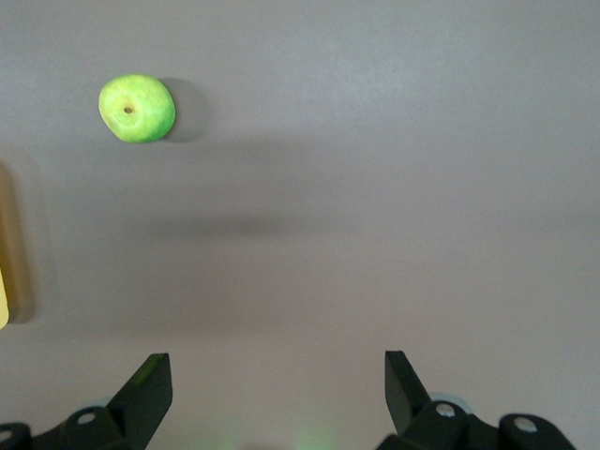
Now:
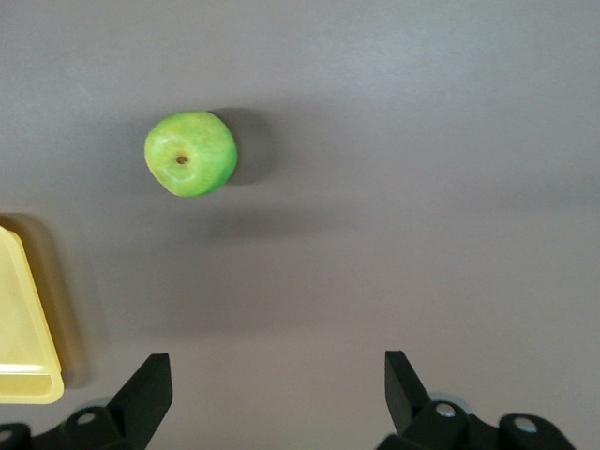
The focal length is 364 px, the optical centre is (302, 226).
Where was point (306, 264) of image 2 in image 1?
[230, 213]
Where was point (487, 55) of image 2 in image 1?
[369, 53]
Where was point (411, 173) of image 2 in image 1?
[314, 141]
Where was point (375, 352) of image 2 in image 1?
[287, 293]
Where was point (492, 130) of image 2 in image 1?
[374, 111]
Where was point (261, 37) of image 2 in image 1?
[199, 23]
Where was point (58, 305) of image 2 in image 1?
[10, 241]
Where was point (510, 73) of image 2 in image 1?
[386, 68]
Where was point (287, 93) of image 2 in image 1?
[218, 69]
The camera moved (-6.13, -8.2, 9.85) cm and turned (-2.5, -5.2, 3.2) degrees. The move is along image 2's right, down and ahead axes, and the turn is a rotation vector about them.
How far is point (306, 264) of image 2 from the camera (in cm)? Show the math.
Same point in image 1: (230, 213)
Lens distortion: small
With the camera's turn undone = (230, 213) rotated by (2.5, 5.2, -3.2) degrees = (263, 200)
Shift in y = 200 - 264 = -64 px
Pixels from centre = 200 - 226 = -26 px
Depth = (focal length * move down - pixels from centre * move ahead) / shift = (364 * (-8.2) - (-26) * 9.85) / (-64) = (-2984.8 - (-256.1)) / (-64) = -2728.7 / (-64) = 42.6 cm
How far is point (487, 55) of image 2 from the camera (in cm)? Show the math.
Same point in image 1: (369, 53)
Lens distortion: small
With the camera's turn undone = (369, 53) rotated by (2.5, 5.2, -3.2) degrees = (395, 25)
Shift in x = 395 - 487 = -92 px
Pixels from centre = 395 - 302 = 93 px
Depth = (focal length * move right - pixels from centre * move ahead) / shift = (364 * (-6.13) - 93 * 9.85) / (-92) = (-2231.32 - 916.05) / (-92) = -3147.37 / (-92) = 34.2 cm
